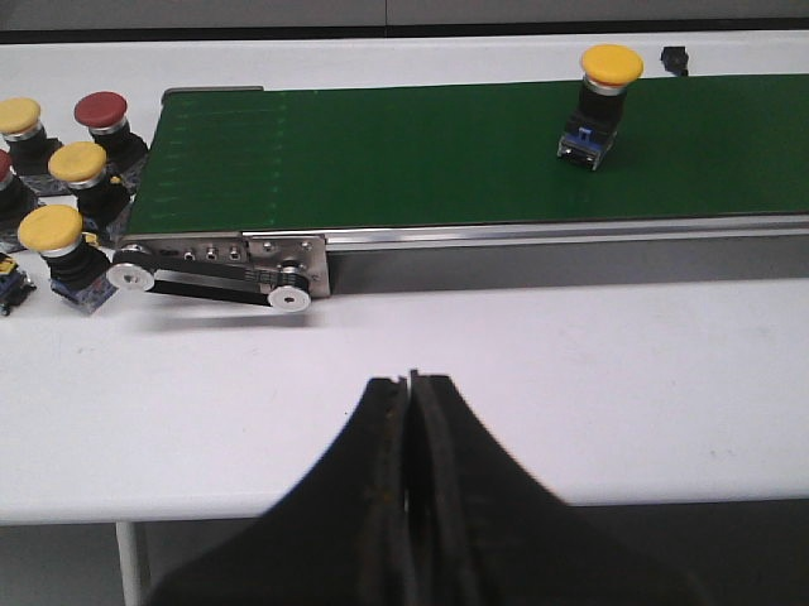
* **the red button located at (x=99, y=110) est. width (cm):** 4
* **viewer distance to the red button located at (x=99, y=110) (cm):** 47
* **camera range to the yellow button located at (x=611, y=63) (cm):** 40
